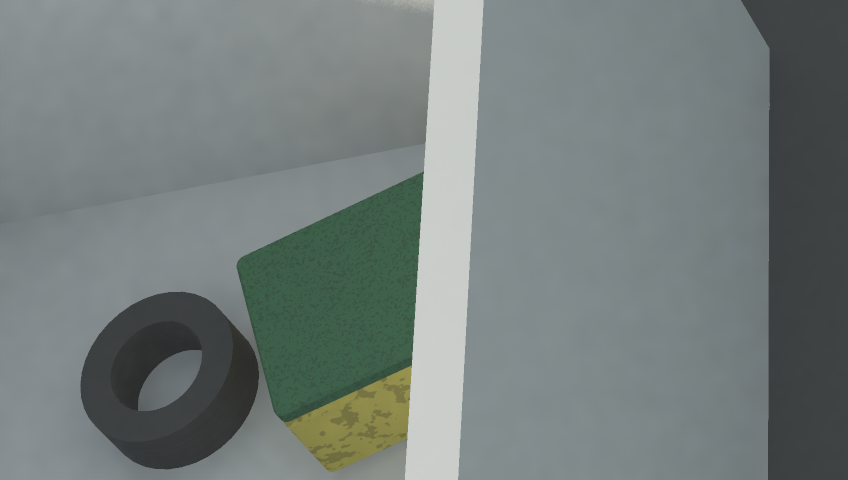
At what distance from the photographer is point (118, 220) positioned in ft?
3.956

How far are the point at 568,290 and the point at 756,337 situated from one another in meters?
0.162

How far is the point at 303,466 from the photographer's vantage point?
1.124 meters

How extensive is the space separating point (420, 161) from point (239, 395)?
9.7 cm

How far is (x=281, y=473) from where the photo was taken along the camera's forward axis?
1.126m

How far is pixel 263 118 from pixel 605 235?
0.755ft

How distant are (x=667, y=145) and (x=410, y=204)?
11.3 cm

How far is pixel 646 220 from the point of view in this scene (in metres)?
0.993

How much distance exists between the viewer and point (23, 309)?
120.3 centimetres

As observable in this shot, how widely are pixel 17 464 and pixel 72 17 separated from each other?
150 mm

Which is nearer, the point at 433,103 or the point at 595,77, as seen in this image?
the point at 433,103

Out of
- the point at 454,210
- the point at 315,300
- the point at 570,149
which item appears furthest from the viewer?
the point at 315,300

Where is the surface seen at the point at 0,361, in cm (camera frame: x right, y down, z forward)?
(-13.9, 4.0, 119.5)

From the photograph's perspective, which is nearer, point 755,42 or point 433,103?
point 433,103

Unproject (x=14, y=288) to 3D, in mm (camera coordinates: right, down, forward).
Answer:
(-136, 16, 1209)

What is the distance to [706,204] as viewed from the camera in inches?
41.24

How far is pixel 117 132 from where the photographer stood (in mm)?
1174

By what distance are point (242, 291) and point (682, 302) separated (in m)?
0.205

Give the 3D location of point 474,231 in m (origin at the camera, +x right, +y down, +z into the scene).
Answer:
(0.012, -0.002, 0.867)

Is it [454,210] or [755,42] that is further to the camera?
[755,42]

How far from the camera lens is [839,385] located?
3.496 feet

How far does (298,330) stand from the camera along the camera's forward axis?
110.0 cm

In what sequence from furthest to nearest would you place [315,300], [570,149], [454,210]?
[315,300] → [570,149] → [454,210]
